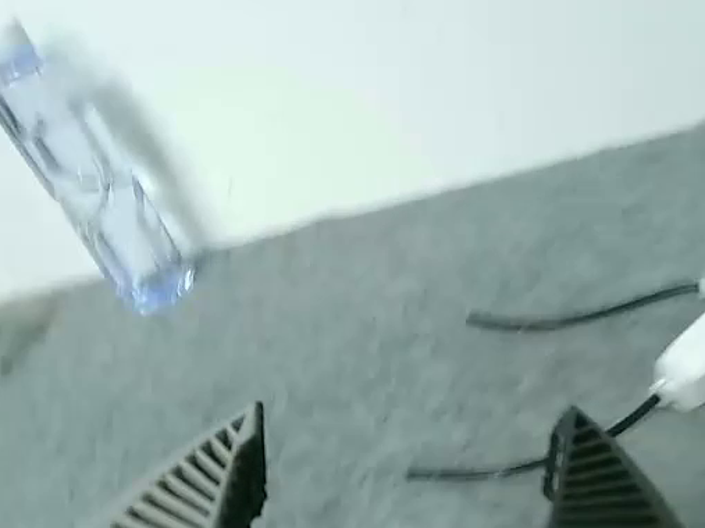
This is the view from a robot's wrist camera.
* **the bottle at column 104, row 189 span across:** 0.072m
